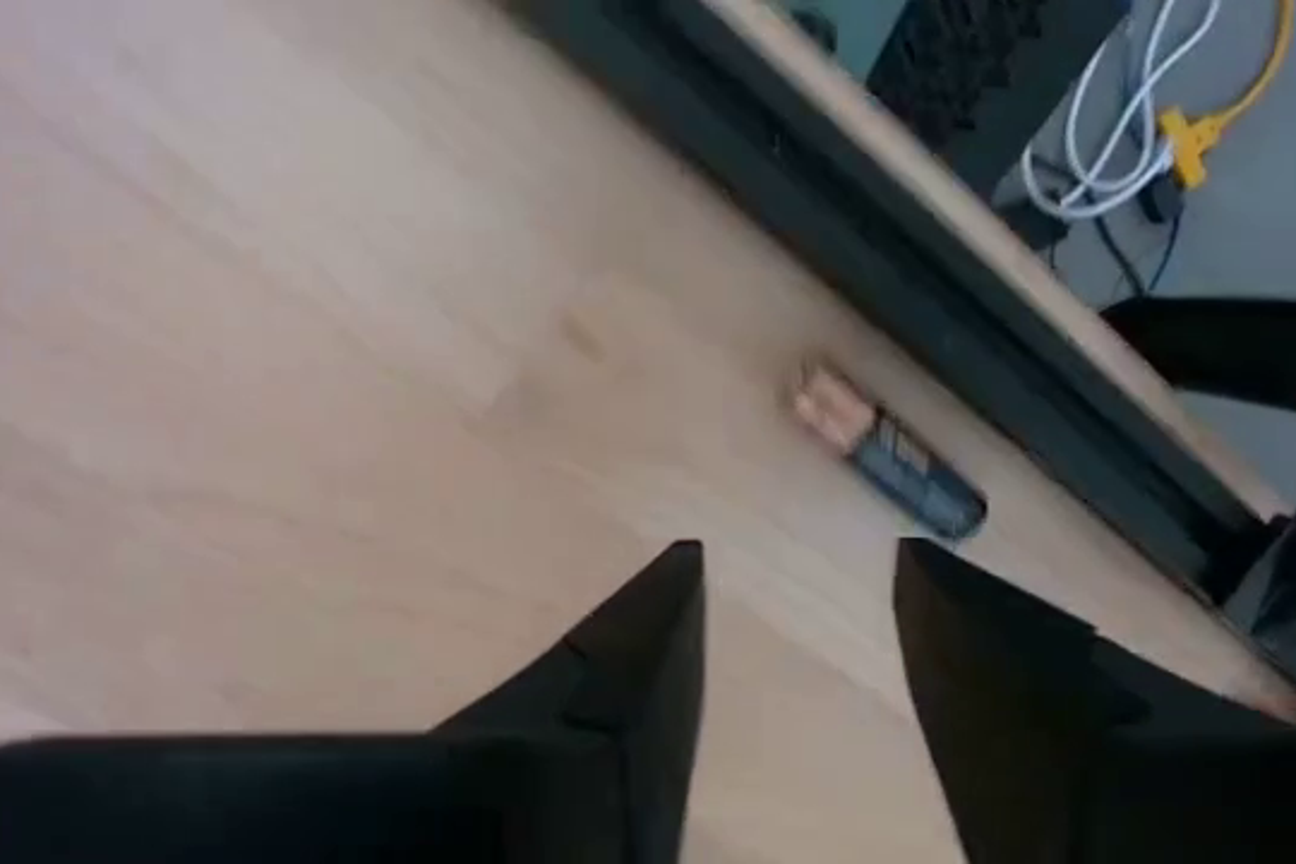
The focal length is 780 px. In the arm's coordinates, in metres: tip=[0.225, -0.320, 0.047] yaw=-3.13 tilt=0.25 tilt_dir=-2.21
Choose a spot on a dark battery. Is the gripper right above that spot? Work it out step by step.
Dark battery: at (853, 421)
Going straight down, the gripper lands at: (746, 489)
Offset right in the picture ≈ 0.021 m
Offset up in the picture ≈ 0.014 m
Picture right, in the arm's axes = (cos(yaw), sin(yaw)) = (cos(-3.13), sin(-3.13)) = (-1.000, -0.012)
Picture up, in the arm's axes = (-sin(yaw), cos(yaw)) = (0.012, -1.000)
Move = offset right × picture right + offset up × picture up = 0.021 × (-1.000, -0.012) + 0.014 × (0.012, -1.000) = (-0.021, -0.014) m
Target = tip + move = (0.225, -0.320) + (-0.021, -0.014) = (0.204, -0.334) m
Length of the move = √((-0.021)² + (-0.014)²) = 0.025 m
Lined up (within 0.02 m)? 0.025 ≥ 0.02, so no
